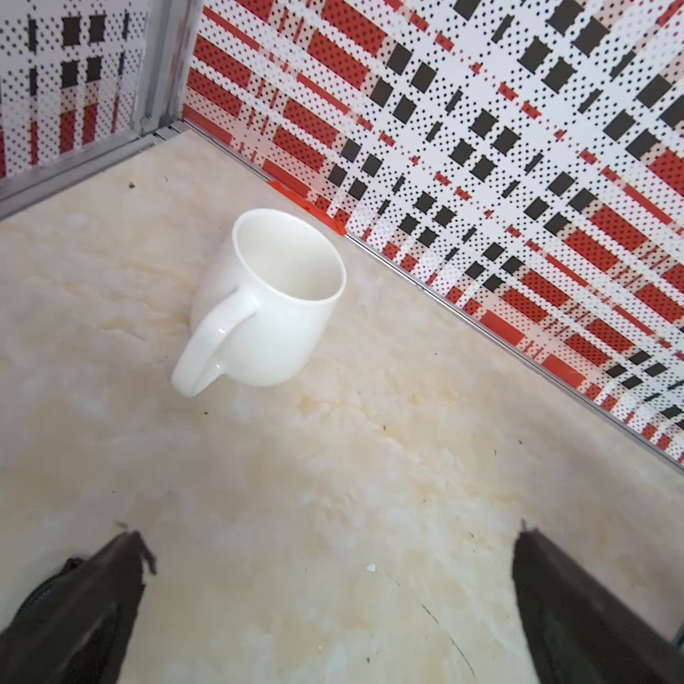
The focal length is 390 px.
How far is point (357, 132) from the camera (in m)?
0.457
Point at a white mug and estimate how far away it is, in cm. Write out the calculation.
Location: (276, 326)
Endpoints: (227, 375), (304, 221)
Span in the image = sqrt((304 - 227)**2 + (375 - 221)**2) = 172 px
True span ~ 11.4 cm
Distance = focal length * true span / span in the image = 390 * 11.4 / 172 = 25.8 cm
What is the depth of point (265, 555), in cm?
22.4
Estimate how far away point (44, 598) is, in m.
0.071
